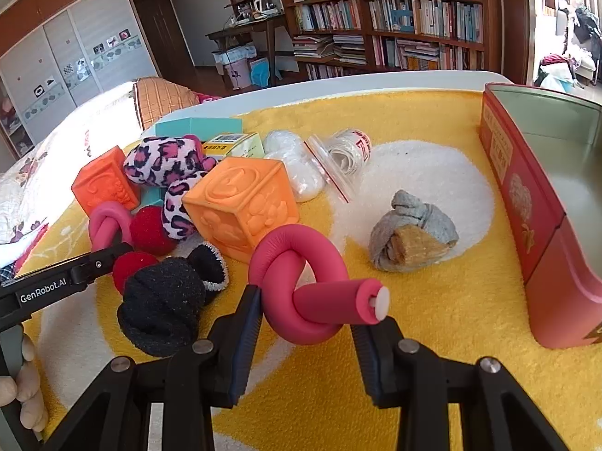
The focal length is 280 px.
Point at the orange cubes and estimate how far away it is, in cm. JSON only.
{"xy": [240, 210], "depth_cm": 16.3}
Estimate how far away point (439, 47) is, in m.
1.196
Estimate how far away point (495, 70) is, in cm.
105.2
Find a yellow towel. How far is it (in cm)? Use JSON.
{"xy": [478, 316], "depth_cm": 12.8}
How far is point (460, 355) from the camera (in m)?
0.116
